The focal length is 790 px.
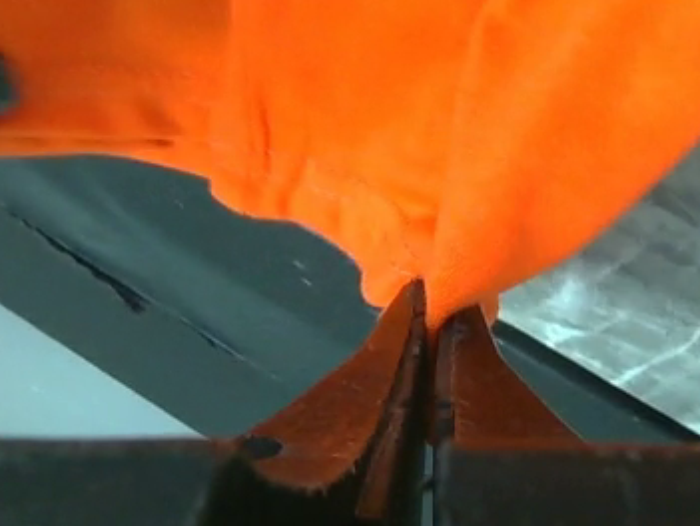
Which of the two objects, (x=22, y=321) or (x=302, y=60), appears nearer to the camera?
(x=302, y=60)

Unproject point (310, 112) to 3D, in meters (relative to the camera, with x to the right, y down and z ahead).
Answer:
(-0.009, -0.034, 0.179)

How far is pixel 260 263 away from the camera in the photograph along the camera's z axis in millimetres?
228

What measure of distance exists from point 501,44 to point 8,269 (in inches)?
8.76

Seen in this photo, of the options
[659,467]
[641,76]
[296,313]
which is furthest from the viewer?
[296,313]

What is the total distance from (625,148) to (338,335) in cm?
11.0

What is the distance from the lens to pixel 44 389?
35.5 centimetres

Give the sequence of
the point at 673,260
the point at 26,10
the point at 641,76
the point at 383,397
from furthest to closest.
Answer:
the point at 26,10, the point at 673,260, the point at 641,76, the point at 383,397

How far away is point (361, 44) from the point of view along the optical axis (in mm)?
163

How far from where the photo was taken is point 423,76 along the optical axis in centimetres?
16.0

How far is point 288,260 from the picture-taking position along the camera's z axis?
0.727ft

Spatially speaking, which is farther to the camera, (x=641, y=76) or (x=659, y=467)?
(x=641, y=76)

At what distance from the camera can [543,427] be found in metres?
0.081

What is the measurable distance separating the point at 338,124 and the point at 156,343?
132 millimetres

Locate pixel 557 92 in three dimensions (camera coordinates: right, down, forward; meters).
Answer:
(0.038, -0.032, 0.140)

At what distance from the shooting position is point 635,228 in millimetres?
159

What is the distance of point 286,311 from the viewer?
0.769ft

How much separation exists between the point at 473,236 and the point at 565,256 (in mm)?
23

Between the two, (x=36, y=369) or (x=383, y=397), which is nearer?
(x=383, y=397)

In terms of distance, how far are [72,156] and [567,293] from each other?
0.154 metres

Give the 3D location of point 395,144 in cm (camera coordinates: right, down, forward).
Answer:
(1.0, -2.6, 17.1)

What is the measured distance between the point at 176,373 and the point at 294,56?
14.5 cm

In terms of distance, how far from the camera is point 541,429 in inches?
3.20
